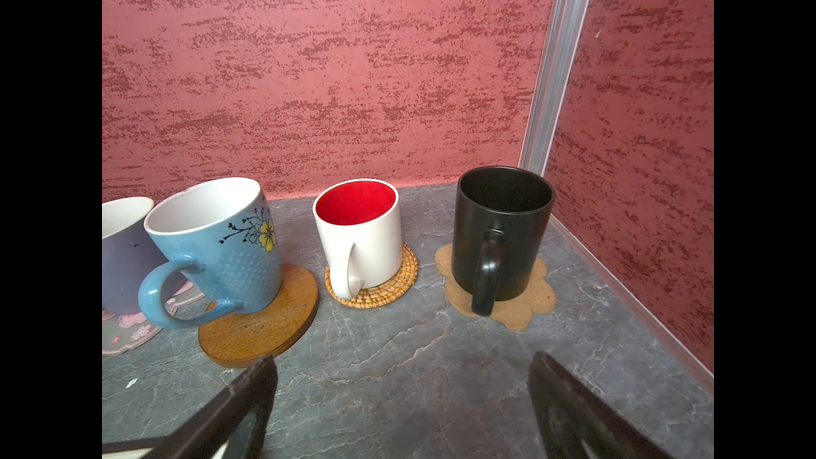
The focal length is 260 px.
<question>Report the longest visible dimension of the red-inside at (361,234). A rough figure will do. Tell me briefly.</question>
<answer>Roughly 0.11 m at its longest.</answer>
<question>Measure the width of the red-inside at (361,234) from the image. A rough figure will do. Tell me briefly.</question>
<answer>Somewhere near 0.08 m.</answer>
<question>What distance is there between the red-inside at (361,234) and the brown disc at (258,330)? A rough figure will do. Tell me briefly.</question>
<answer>Straight line: 0.13 m.</answer>
